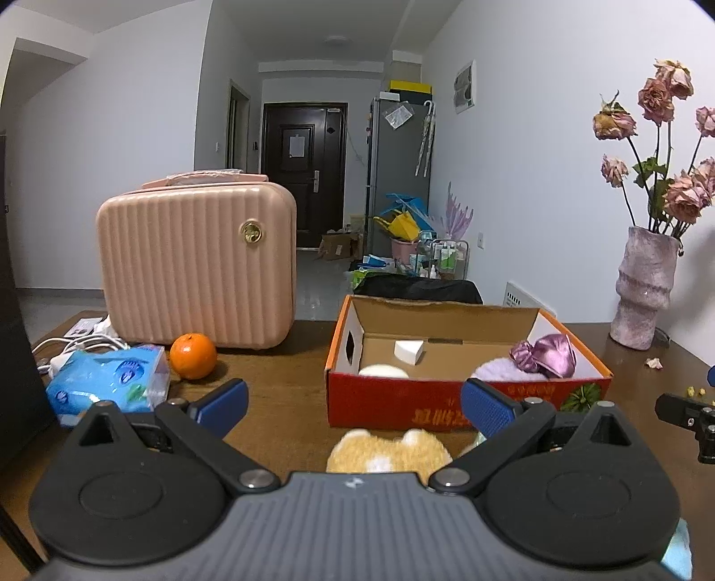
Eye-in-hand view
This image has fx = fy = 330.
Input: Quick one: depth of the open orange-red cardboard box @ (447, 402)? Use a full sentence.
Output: The distance between the lens and the open orange-red cardboard box @ (447, 402) is 31.1 centimetres.
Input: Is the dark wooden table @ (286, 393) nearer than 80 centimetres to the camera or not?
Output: Yep.
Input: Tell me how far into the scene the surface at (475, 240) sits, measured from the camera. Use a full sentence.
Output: The camera is separated from the surface at (475, 240) by 191.8 centimetres.
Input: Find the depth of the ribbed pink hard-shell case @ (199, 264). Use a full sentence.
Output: The ribbed pink hard-shell case @ (199, 264) is at a depth of 40.8 centimetres.
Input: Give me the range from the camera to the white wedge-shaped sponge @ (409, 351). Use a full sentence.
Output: The white wedge-shaped sponge @ (409, 351) is at a depth of 46.0 centimetres.
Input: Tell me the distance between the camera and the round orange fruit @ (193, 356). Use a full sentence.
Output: The z-distance from the camera to the round orange fruit @ (193, 356) is 37.5 centimetres.
